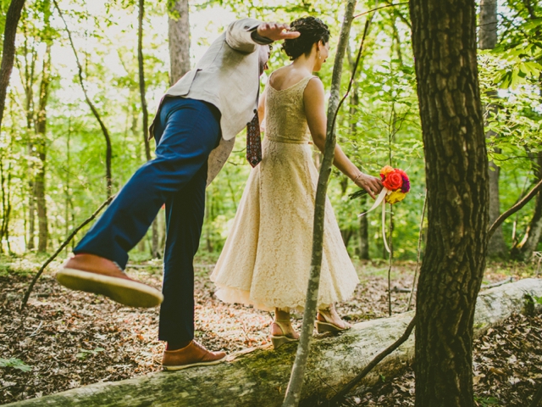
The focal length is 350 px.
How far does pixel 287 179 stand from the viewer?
2.43 meters

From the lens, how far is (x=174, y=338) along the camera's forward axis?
6.77 ft

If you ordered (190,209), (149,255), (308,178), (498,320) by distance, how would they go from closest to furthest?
(190,209), (308,178), (498,320), (149,255)

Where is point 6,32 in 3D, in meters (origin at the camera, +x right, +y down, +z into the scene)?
(-3.19, -2.05, 4.10)

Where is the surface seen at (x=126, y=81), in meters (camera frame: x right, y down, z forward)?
(-4.44, -3.73, 10.59)

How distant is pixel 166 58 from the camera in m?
11.9

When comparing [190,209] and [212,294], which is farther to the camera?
[212,294]

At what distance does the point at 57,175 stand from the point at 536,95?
51.6 feet

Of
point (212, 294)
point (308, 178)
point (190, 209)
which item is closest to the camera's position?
point (190, 209)

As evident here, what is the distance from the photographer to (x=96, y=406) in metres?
1.63

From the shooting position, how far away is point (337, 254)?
2.48 meters

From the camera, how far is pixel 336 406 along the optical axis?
7.48 feet

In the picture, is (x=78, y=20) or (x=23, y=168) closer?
(x=78, y=20)

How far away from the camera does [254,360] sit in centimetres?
221

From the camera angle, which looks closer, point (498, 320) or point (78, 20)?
point (498, 320)

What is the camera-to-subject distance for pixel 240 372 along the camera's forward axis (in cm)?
209

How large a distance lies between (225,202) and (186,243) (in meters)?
18.7

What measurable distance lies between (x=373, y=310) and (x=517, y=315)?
154cm

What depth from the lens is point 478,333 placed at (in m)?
3.47

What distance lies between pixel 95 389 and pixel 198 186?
3.88 ft

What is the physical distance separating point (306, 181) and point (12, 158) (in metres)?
9.19

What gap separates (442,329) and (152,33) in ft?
41.0

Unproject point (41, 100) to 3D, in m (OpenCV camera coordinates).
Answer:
(-7.89, -3.53, 11.72)
